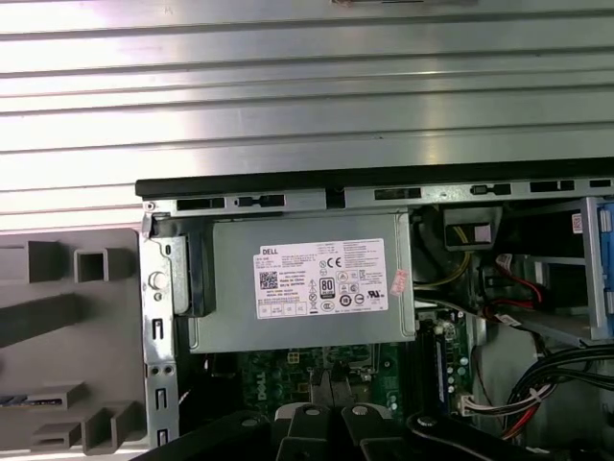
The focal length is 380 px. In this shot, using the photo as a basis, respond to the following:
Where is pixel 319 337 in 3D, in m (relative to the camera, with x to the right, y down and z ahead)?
(0.008, 0.060, 0.224)

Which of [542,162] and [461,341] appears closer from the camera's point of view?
[542,162]

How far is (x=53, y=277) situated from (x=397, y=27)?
1.401ft

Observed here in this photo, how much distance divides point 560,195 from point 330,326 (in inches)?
6.11

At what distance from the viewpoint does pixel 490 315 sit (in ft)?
1.097

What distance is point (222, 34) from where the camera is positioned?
39.0cm

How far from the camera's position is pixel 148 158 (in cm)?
38.4

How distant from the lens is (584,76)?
1.292 ft

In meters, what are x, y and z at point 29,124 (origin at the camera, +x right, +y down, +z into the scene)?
(-0.282, -0.114, 0.384)

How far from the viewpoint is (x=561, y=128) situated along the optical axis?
39.2cm

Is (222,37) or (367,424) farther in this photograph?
(222,37)

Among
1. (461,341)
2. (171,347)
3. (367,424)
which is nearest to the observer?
(367,424)

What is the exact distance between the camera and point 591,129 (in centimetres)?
39.2

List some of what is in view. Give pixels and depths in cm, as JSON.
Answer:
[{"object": "fixture", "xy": [57, 318], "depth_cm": 34.3}]

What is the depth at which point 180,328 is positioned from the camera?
0.708ft

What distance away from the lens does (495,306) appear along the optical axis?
12.74 inches

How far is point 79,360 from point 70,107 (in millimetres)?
256

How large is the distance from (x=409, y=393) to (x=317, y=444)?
1.017ft
